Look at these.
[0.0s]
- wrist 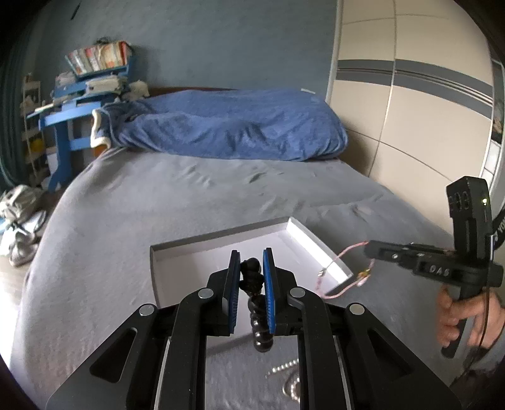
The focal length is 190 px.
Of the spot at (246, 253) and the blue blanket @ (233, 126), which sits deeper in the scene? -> blue blanket @ (233, 126)
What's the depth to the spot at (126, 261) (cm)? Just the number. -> 28.8
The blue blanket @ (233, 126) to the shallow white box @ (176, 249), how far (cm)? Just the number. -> 75.9
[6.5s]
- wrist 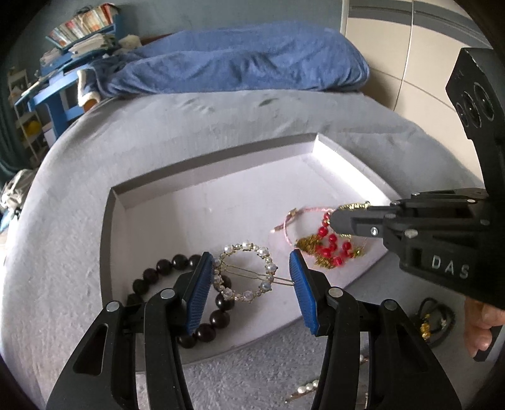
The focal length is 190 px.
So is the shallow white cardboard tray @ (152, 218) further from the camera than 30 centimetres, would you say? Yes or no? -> no
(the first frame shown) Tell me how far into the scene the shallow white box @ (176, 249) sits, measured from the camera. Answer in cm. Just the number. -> 31.5
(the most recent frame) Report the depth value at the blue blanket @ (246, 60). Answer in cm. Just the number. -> 64.9
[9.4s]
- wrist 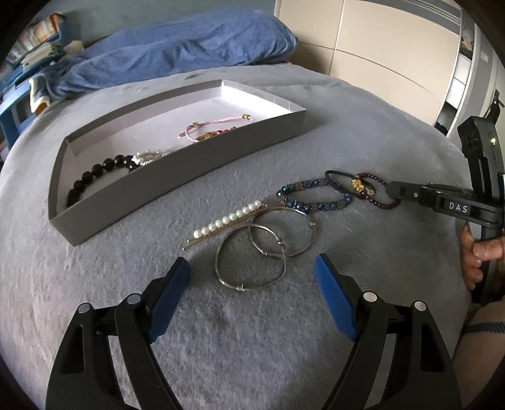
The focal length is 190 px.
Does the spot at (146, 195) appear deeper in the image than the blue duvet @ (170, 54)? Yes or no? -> no
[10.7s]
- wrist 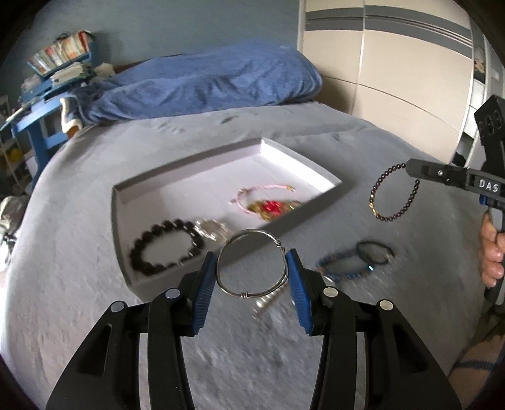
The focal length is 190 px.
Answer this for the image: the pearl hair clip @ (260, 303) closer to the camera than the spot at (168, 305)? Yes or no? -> no
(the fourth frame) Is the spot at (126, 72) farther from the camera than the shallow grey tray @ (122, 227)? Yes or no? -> yes
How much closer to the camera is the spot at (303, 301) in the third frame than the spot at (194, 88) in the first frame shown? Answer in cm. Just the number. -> 125.7
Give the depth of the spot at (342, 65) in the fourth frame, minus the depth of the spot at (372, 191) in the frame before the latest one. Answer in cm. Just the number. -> 99.2
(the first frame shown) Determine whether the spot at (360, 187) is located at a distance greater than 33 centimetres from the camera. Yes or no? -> yes
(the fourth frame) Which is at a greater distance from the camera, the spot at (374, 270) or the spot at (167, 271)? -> spot at (374, 270)
